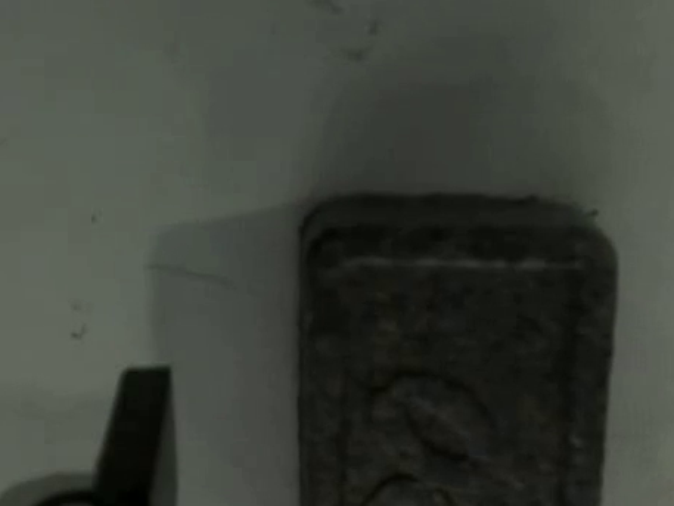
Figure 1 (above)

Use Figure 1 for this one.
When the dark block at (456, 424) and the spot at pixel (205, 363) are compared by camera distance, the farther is the spot at pixel (205, 363).
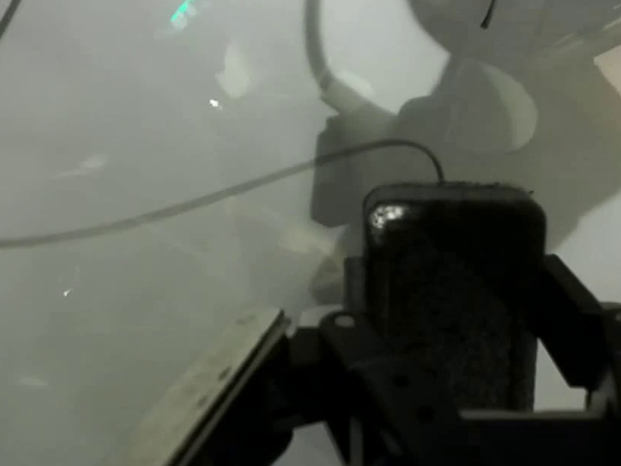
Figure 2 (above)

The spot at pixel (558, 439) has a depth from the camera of 8.8 cm.
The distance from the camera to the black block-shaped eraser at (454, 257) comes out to 15.2 cm.
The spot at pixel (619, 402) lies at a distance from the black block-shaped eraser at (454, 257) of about 6.9 cm.
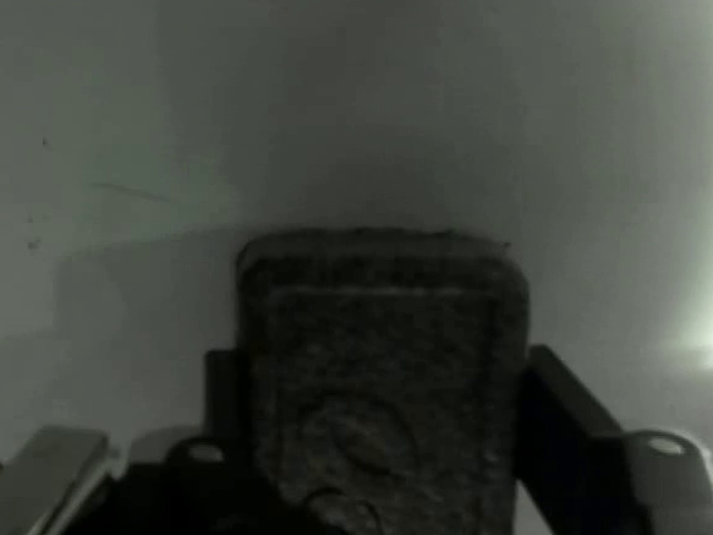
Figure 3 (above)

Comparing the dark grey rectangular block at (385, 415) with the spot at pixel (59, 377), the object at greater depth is the spot at pixel (59, 377).
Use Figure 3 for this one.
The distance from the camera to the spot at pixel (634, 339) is 19.7 cm.
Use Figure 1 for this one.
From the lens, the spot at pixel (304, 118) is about 19.9 cm away.
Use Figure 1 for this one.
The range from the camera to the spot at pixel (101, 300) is 20.5 cm.
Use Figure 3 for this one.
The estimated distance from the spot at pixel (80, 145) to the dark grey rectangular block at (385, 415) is 8.9 cm.
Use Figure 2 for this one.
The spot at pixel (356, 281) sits 14.5 cm from the camera.
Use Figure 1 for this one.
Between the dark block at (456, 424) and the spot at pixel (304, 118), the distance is 6.3 cm.
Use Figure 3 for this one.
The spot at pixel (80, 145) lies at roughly 18.8 cm from the camera.
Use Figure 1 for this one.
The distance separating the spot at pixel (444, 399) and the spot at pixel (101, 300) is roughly 7.2 cm.
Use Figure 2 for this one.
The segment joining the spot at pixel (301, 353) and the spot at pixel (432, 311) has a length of 4.9 cm.
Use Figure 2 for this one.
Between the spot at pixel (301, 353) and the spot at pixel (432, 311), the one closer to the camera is the spot at pixel (301, 353).
